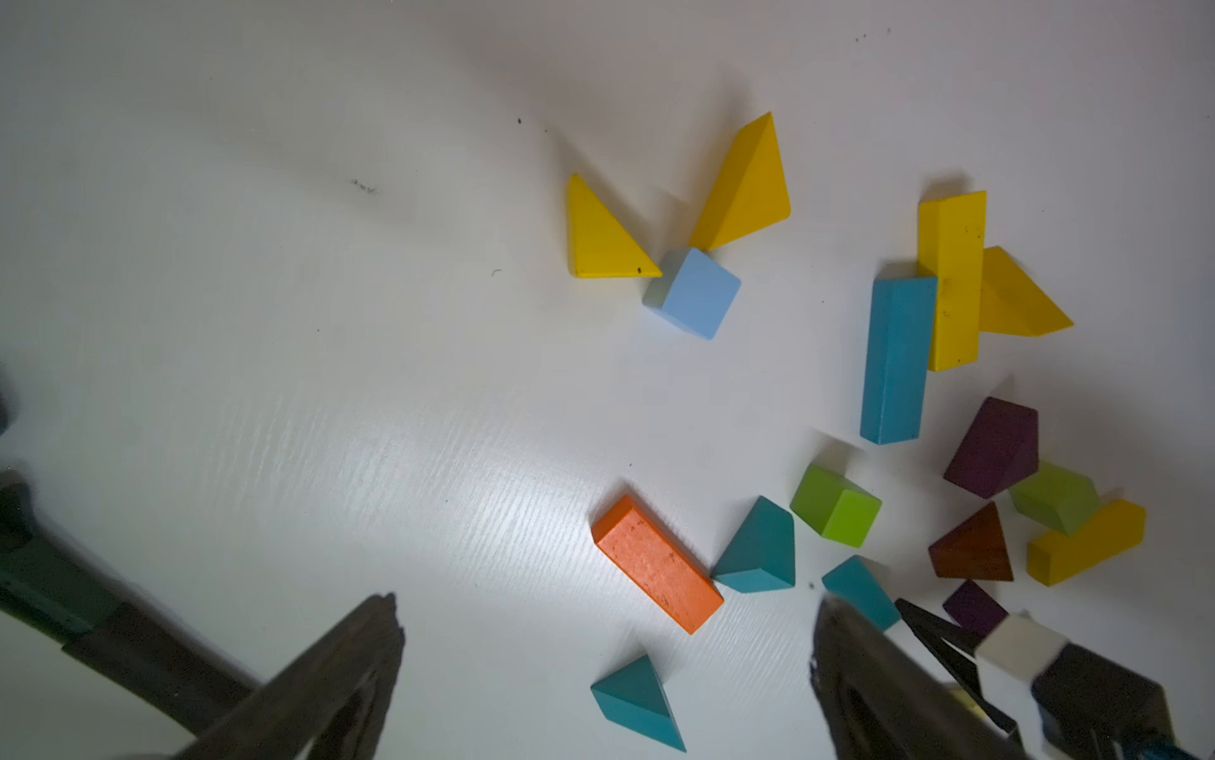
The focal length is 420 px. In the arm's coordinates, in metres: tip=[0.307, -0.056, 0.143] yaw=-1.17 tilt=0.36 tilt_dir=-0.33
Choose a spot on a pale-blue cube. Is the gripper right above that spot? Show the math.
Pale-blue cube: at (693, 293)
Where the gripper would land: (544, 428)
Gap right in the image ≈ 0.064 m
Gap up in the image ≈ 0.065 m
Image right, in the arm's axes = (cos(yaw), sin(yaw)) = (cos(-1.17), sin(-1.17)) = (0.390, -0.921)
Image up, in the arm's axes = (-sin(yaw), cos(yaw)) = (0.921, 0.390)
Move = gap right · image right + gap up · image up = 0.064 · (0.390, -0.921) + 0.065 · (0.921, 0.390) = (0.085, -0.034) m
Goal = tip + move = (0.307, -0.056) + (0.085, -0.034) = (0.392, -0.090) m
Length of the move = √(0.085² + (-0.034)²) = 0.092 m
Lined up (within 0.02 m)? 0.092 ≥ 0.02, so no
